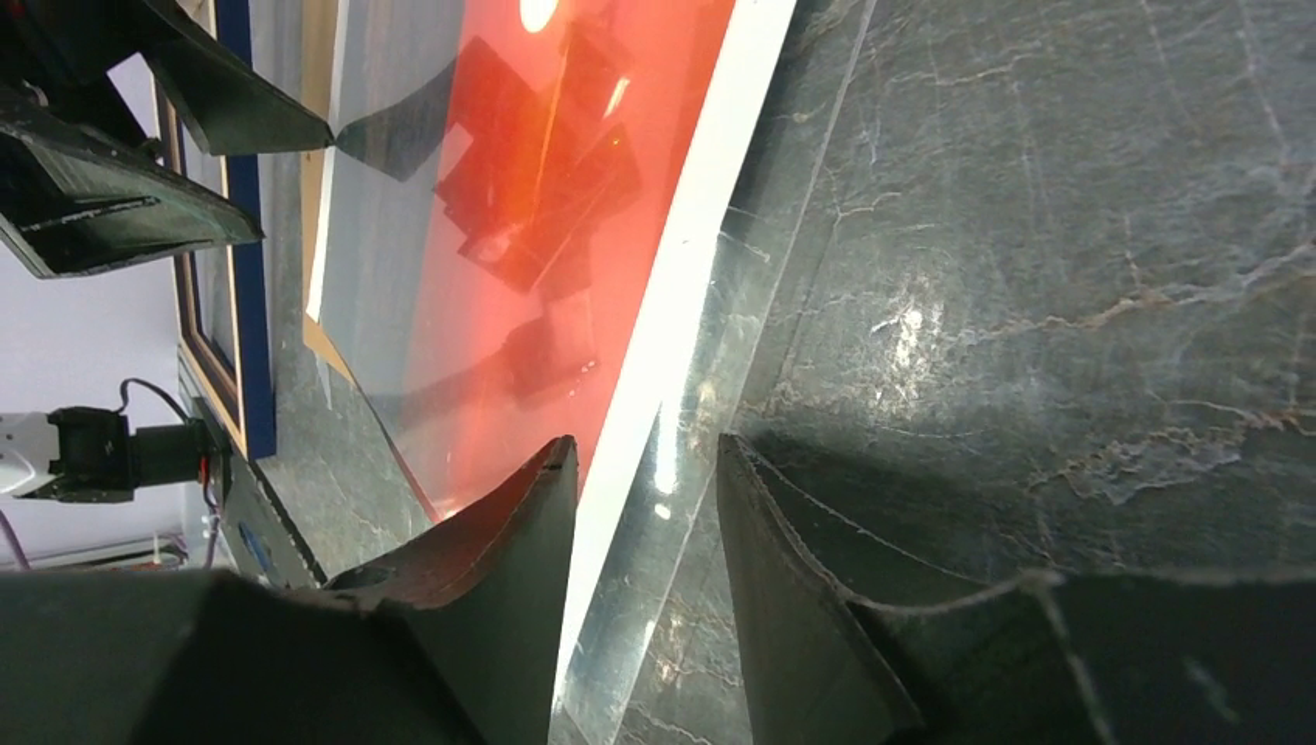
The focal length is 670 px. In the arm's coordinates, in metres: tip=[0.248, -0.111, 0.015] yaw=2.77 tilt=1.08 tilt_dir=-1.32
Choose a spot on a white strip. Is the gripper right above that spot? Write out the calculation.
White strip: pixel (632, 419)
Going straight down, the gripper lands at: (695, 443)
Offset right in the picture ≈ -0.019 m
Offset up in the picture ≈ 0.004 m
Picture right, in the arm's axes = (cos(yaw), sin(yaw)) = (cos(2.77), sin(2.77)) = (-0.932, 0.363)
Picture up, in the arm's axes = (-sin(yaw), cos(yaw)) = (-0.363, -0.932)
Move = offset right × picture right + offset up × picture up = -0.019 × (-0.932, 0.363) + 0.004 × (-0.363, -0.932) = (0.016, -0.011) m
New position = tip + move = (0.248, -0.111) + (0.016, -0.011) = (0.264, -0.122) m
Length of the move = √(0.016² + (-0.011)²) = 0.019 m
Lined up (within 0.02 m)? 0.019 < 0.02, so yes
